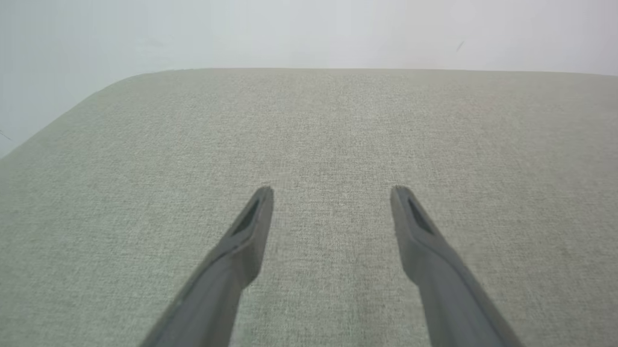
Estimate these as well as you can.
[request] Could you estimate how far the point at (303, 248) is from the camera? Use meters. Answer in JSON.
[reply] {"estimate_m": 0.183}
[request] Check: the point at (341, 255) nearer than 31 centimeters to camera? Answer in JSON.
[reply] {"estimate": true}
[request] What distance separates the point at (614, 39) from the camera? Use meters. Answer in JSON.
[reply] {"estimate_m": 0.518}
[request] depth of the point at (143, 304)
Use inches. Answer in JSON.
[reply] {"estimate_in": 6.5}
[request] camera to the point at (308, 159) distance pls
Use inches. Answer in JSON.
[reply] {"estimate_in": 9.5}
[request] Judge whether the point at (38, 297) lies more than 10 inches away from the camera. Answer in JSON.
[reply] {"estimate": false}
